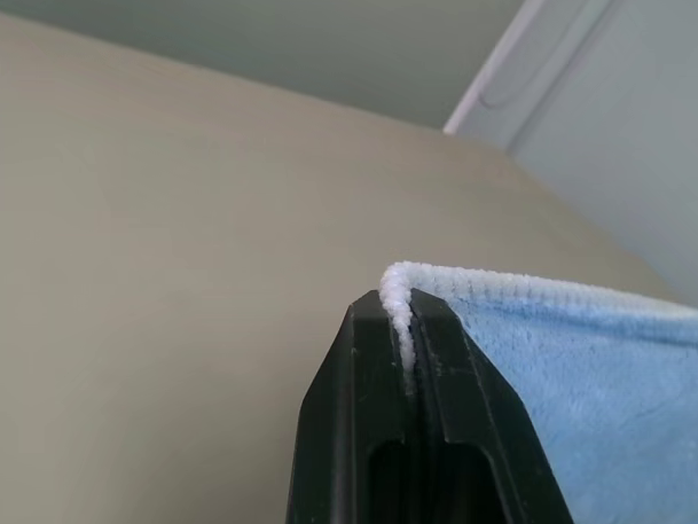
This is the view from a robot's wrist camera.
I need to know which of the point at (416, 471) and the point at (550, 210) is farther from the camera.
the point at (550, 210)
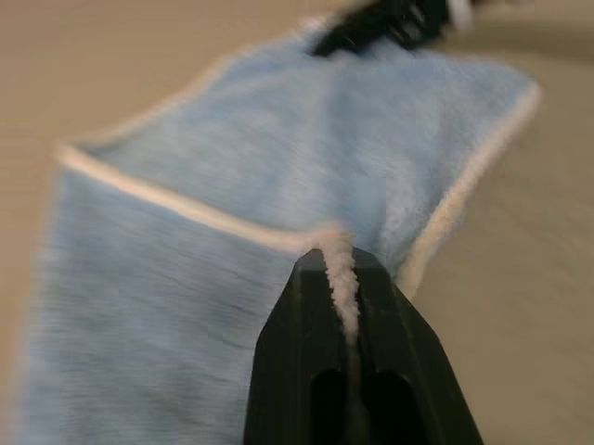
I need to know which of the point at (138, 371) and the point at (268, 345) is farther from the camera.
the point at (138, 371)
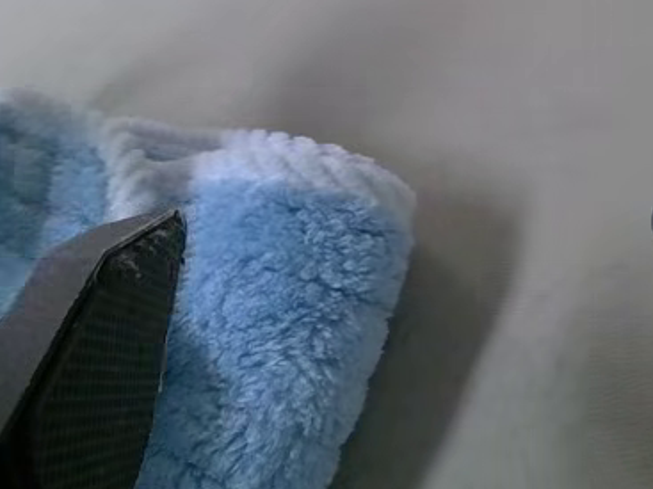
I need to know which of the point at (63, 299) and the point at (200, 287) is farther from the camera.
the point at (200, 287)
